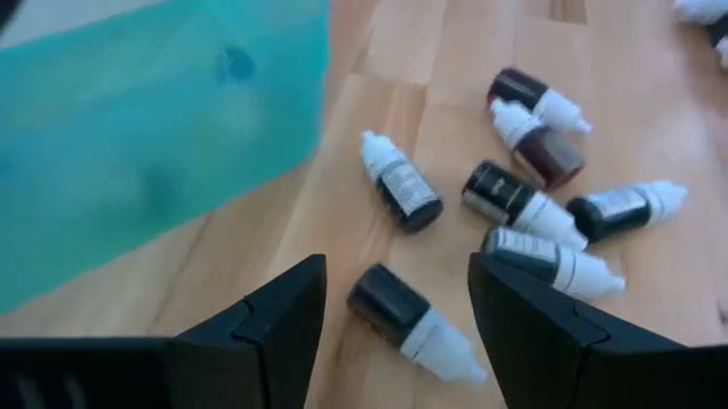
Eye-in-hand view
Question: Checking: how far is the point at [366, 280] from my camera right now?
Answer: approx. 0.12 metres

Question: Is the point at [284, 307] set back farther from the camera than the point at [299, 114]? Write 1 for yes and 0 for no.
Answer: 0

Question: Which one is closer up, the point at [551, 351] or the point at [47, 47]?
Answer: the point at [551, 351]

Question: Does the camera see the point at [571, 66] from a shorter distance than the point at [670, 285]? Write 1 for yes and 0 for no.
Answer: 0

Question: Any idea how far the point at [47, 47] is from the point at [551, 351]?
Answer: approx. 0.29 metres

